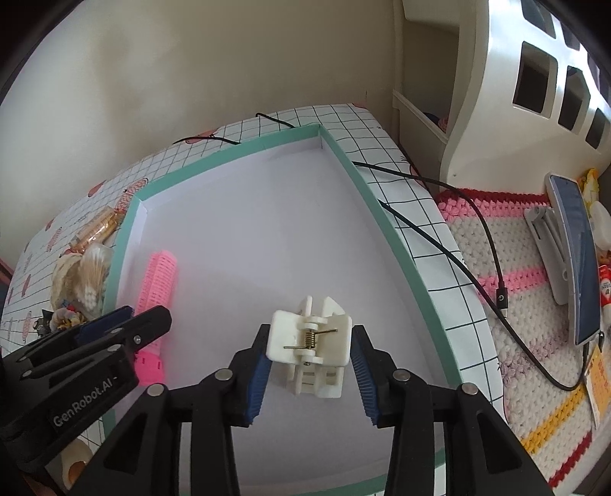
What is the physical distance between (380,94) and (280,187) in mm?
335

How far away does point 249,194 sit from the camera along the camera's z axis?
0.21m

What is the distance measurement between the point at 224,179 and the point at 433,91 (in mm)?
413

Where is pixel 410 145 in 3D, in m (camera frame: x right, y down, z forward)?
(0.182, -0.222, 0.350)

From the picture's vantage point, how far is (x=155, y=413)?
0.168ft

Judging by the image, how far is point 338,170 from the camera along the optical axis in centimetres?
20.1

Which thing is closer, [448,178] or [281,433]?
[281,433]

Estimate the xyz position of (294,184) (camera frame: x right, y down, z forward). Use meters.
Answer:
(-0.014, -0.079, 0.207)

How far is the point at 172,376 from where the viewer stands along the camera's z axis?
0.439ft

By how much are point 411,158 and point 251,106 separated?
315mm

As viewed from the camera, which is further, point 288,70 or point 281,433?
point 288,70

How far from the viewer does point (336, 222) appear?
0.18 metres

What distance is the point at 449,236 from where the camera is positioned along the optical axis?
0.17 m

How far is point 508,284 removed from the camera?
145 mm

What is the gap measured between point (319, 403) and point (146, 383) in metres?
0.11

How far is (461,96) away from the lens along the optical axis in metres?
0.16

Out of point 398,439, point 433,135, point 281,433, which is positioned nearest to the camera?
point 398,439
